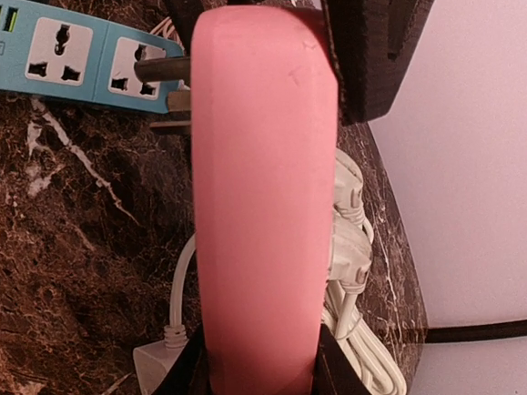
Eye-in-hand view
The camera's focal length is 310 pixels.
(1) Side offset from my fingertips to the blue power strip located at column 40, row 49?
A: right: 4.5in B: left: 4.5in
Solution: B: left: 4.5in
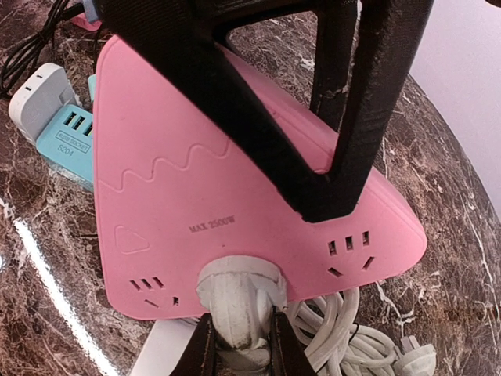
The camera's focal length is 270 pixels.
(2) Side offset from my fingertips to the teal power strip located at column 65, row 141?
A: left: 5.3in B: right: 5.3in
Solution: A: left: 5.3in
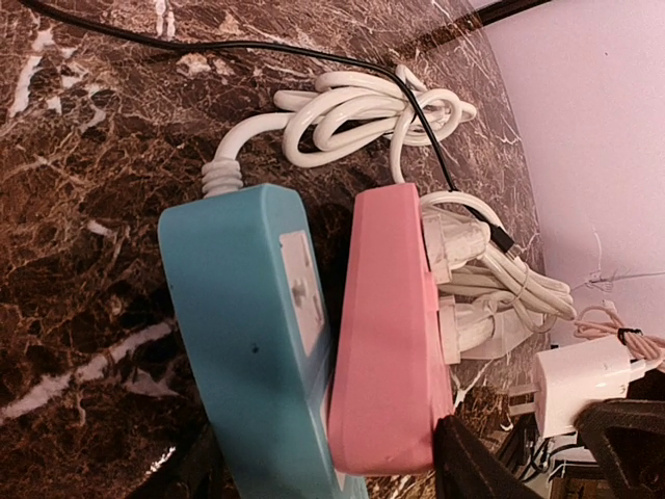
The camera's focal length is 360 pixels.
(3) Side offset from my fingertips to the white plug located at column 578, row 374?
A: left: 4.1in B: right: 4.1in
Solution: B: right: 4.1in
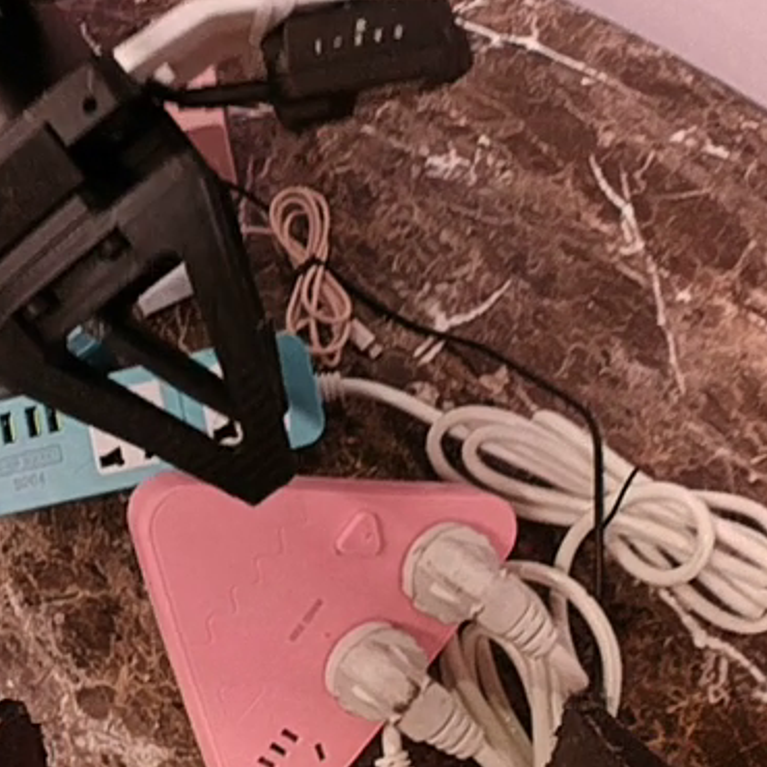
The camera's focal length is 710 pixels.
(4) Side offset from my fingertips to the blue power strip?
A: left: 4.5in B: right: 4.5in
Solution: A: left: 4.5in
